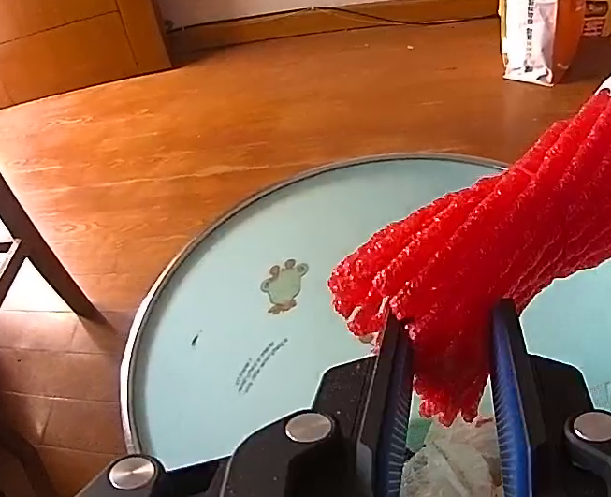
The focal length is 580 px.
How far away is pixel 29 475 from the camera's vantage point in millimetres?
866

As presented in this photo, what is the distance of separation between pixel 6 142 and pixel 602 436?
6.462 feet

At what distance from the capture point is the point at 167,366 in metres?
0.246

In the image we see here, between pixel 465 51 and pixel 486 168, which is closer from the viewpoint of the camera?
pixel 486 168

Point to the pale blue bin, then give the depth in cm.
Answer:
[225, 310], 28.9 cm

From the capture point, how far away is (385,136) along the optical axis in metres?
1.314

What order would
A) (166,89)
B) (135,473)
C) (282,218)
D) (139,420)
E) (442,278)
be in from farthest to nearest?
(166,89), (282,218), (139,420), (442,278), (135,473)

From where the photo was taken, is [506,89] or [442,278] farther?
[506,89]

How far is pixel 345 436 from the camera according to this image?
86mm

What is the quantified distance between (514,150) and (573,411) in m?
1.210

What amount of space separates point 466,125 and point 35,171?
3.931ft

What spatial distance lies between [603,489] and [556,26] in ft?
4.504

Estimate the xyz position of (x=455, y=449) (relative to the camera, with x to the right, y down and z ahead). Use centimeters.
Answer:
(6.7, 9.7, 25.8)

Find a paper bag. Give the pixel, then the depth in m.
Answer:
[538,20], 1.206 m

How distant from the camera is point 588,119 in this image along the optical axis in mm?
146

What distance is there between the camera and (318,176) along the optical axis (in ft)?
0.941

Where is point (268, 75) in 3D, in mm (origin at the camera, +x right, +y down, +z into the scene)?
(-118, -486, 1602)

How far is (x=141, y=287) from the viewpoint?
1.132 metres

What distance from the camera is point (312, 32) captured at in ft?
5.683

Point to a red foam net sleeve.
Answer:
[515,216]
